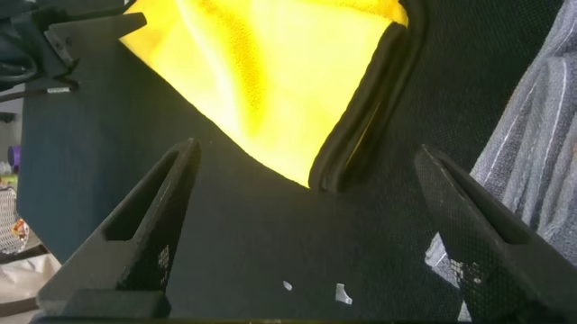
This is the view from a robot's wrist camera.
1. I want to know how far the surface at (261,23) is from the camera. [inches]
9.2 inches
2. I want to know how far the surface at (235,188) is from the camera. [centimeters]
26.9 centimeters
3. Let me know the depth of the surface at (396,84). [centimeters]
19.4 centimeters
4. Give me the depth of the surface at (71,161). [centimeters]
43.0 centimeters
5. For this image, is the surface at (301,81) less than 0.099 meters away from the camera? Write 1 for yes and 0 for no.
0
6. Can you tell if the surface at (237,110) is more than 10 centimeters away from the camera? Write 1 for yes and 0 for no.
1
